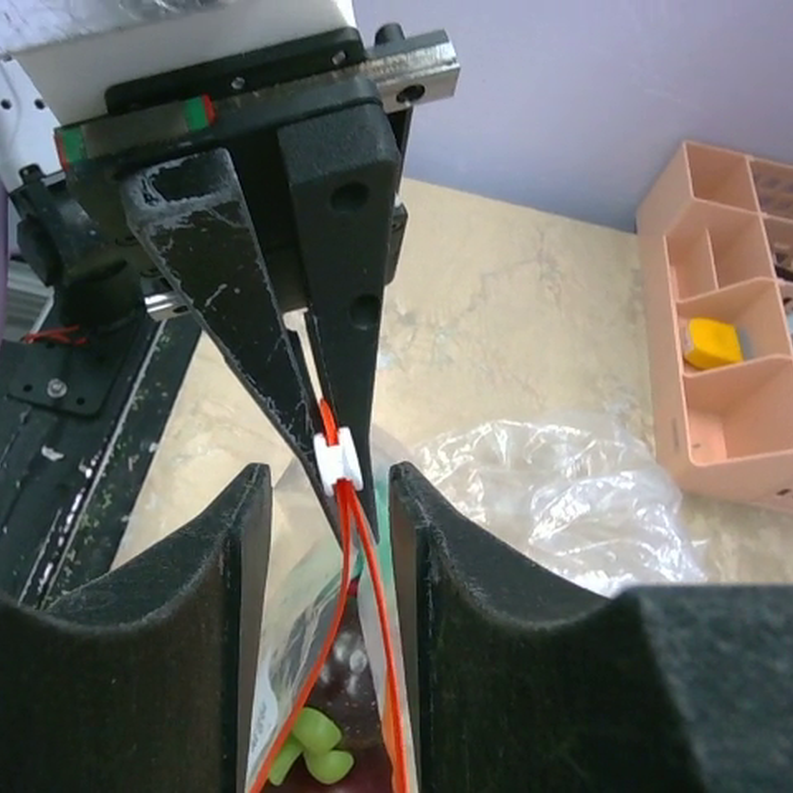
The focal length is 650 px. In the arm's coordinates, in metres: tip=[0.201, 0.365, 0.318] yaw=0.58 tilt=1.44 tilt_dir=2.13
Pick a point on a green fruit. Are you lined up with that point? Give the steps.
Green fruit: at (318, 734)
Spot straight below the gripper: (322, 500)
Error right in the picture ≈ 0.011 m
Error up in the picture ≈ -0.045 m
Picture right, in the arm's axes = (cos(yaw), sin(yaw)) = (cos(0.58), sin(0.58)) = (0.836, 0.548)
Picture up, in the arm's axes = (-sin(yaw), cos(yaw)) = (-0.548, 0.836)
Move = error right · picture right + error up · picture up = 0.011 · (0.836, 0.548) + (-0.045) · (-0.548, 0.836) = (0.034, -0.032) m
Target = tip + move = (0.201, 0.365) + (0.034, -0.032) = (0.235, 0.333) m
Distance to move = √(0.034² + (-0.032)²) = 0.047 m
Lined up (within 0.02 m)? 0.047 ≥ 0.02, so no
